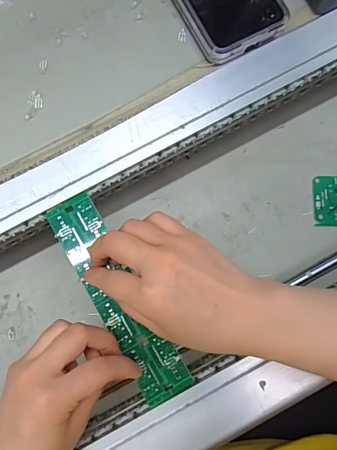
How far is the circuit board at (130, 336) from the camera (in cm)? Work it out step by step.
Opposite edges: (65, 202), (174, 397)
Real span ≈ 19.0 cm
Span in the image = √((174 - 65)² + (397 - 202)²) = 223 px
Focal length ≈ 370 px
Distance = focal length × real span / span in the image = 370 × 19.0 / 223 = 31.5 cm
